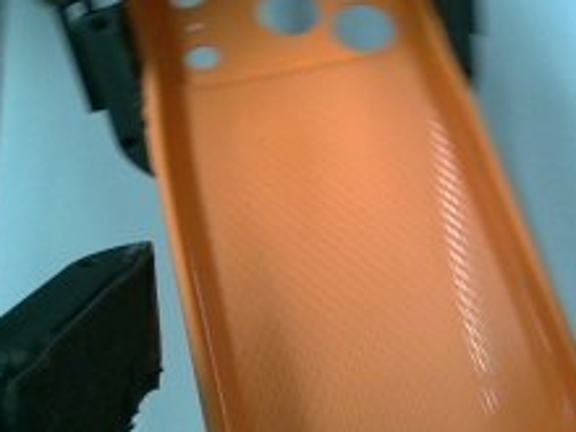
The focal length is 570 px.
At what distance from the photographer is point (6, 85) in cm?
26.1

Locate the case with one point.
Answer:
[362, 252]

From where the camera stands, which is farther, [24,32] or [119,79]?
[24,32]

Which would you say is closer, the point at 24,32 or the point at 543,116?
the point at 543,116

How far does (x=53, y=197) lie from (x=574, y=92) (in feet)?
0.722

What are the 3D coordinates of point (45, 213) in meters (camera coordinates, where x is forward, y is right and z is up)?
(0.233, -0.093, 0.001)

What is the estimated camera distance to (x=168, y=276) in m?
0.219

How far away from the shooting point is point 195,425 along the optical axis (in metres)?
0.195

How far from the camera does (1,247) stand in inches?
9.01

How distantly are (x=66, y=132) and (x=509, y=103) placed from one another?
187 millimetres

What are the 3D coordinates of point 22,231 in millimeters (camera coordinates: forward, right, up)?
(231, -101, -6)

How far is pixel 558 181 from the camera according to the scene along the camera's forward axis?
21.8cm

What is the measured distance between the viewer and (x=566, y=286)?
0.200 meters

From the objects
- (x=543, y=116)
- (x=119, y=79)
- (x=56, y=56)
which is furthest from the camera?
(x=56, y=56)

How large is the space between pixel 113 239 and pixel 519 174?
0.161 meters

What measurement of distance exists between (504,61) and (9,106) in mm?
214

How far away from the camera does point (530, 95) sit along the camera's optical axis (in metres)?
0.236

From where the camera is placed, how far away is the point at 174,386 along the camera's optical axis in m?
0.201
